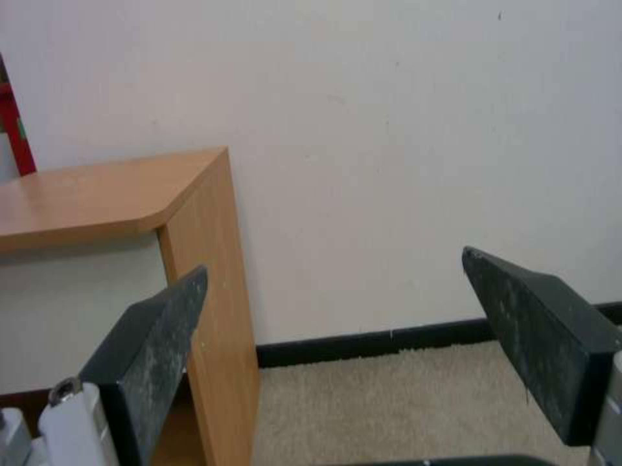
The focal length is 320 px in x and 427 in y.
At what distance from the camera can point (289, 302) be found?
2.609ft

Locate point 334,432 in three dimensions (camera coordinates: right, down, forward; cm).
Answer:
(5.0, 32.3, 68.5)

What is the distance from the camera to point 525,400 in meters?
0.706

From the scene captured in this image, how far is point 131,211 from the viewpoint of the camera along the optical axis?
0.353 meters

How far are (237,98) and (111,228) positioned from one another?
391 millimetres

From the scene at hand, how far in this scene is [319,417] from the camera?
2.349ft

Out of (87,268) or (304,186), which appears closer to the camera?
(87,268)

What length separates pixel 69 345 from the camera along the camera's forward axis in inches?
15.70

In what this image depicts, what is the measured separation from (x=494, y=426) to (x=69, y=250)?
30.93 inches

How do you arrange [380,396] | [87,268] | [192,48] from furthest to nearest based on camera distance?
[380,396] → [192,48] → [87,268]

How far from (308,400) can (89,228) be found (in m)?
0.563

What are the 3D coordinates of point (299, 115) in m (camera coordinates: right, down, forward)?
(-0.027, -0.190, 0.677)

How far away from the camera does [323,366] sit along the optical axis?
0.834m

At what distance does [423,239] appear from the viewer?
76.9cm

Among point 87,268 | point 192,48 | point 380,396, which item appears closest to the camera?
point 87,268

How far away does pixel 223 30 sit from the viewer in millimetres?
625

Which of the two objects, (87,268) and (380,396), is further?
(380,396)

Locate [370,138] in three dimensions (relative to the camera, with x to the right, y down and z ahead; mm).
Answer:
(129, -159, 699)

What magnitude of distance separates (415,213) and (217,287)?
0.475 metres

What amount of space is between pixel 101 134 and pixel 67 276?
0.386 meters

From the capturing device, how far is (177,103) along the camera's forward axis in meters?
0.655

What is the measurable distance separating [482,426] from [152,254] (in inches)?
27.11
